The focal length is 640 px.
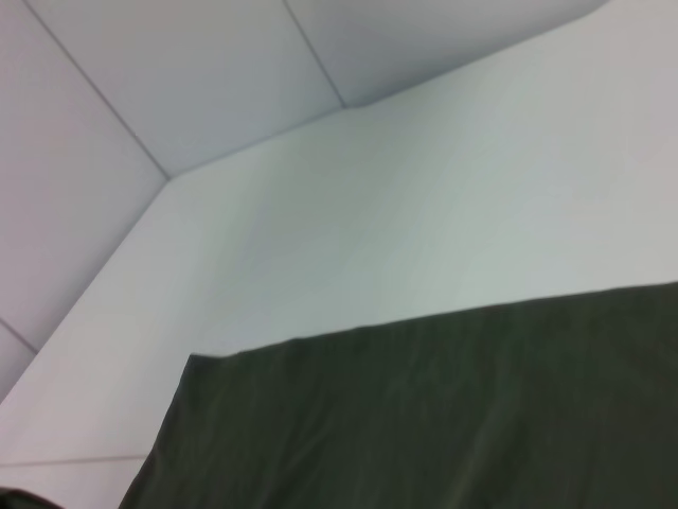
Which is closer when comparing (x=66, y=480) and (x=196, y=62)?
(x=66, y=480)

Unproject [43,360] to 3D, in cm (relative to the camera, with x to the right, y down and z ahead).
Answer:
(-40.8, 14.1, 87.7)

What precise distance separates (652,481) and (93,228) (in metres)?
0.911

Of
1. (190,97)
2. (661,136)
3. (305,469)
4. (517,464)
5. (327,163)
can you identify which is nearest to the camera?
(517,464)

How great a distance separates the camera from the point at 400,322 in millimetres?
533

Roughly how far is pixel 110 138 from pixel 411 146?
57.0cm

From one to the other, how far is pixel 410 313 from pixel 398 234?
0.124 metres

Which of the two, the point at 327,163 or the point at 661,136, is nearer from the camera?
the point at 661,136

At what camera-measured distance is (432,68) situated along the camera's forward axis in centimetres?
90.5

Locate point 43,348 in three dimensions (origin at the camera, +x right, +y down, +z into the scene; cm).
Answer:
(-42.3, 12.9, 90.9)

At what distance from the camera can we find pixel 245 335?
0.649 meters

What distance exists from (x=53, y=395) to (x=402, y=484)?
0.538 meters

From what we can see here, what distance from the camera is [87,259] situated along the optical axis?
1.017 m

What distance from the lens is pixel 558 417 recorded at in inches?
15.34

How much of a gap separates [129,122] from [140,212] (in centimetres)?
15.5

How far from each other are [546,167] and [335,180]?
0.968 ft

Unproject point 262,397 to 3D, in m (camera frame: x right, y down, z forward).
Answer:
(-0.071, 0.121, 0.552)

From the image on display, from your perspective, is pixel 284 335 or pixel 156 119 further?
pixel 156 119

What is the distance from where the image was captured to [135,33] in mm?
984

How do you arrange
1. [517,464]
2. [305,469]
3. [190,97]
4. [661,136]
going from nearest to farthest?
[517,464]
[305,469]
[661,136]
[190,97]

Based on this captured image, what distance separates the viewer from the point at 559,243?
50.9 cm

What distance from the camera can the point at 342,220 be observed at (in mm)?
726

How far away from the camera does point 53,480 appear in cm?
63.9
